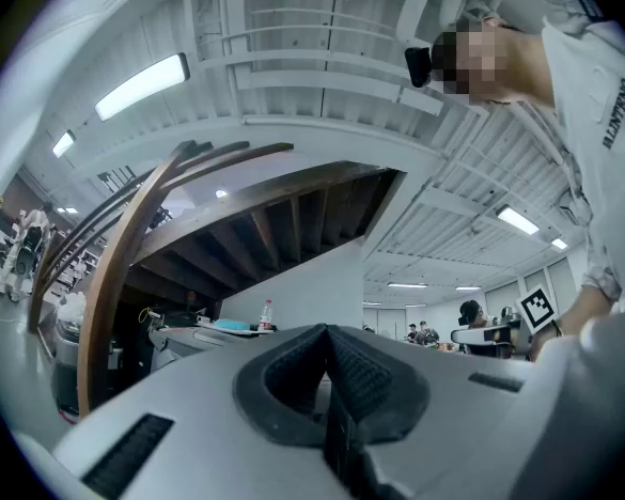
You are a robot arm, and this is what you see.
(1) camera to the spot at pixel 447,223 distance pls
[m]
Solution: Roughly 1.92 m from the viewpoint.
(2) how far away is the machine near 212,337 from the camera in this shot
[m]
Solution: 0.58 m.
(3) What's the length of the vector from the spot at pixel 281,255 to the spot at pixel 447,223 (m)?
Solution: About 2.40 m apart.
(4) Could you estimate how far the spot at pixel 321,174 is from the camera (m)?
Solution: 1.05 m or so.
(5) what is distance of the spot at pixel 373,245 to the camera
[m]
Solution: It's roughly 2.31 m from the lens.
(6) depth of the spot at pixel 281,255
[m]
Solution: Its depth is about 1.92 m.
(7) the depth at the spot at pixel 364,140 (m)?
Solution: Roughly 0.98 m from the viewpoint.
